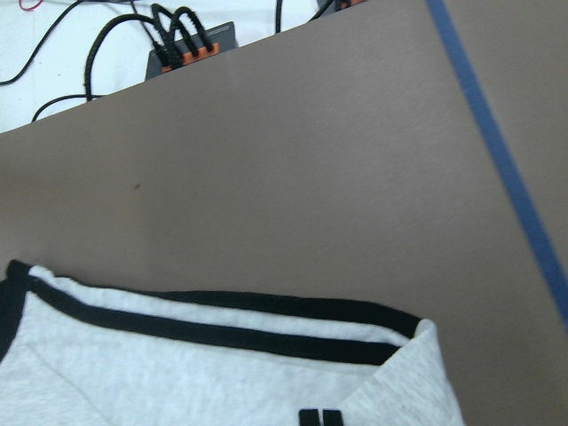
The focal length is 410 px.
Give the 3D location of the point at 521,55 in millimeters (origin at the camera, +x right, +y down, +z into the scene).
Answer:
(136, -90, 236)

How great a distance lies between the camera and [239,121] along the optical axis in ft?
0.88

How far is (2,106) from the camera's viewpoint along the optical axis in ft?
1.57

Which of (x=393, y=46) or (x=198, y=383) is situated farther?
(x=393, y=46)

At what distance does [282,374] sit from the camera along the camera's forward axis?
0.21 m

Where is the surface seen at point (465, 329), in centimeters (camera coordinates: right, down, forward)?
(8.9, 5.8, 20.2)

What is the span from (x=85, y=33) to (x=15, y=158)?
0.24 metres

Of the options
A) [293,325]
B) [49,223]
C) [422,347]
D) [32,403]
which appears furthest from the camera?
[49,223]

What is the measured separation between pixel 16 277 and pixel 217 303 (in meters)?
0.14

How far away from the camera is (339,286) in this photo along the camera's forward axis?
8.75 inches

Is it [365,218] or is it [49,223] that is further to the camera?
[49,223]

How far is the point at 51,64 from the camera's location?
1.563 ft

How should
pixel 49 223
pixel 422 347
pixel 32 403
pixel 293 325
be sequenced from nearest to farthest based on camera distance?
pixel 422 347
pixel 293 325
pixel 32 403
pixel 49 223

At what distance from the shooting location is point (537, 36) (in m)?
0.24

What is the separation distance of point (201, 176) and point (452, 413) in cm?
18.7

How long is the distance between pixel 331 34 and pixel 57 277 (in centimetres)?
23.3

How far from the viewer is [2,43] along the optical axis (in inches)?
20.02

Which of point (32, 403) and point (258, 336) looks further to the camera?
point (32, 403)

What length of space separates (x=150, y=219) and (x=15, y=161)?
0.13 meters

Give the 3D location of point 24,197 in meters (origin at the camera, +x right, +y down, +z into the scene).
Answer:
(-0.185, -0.010, 0.291)

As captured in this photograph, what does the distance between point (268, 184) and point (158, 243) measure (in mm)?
78

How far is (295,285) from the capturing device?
22.8 centimetres

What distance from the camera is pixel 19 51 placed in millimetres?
497
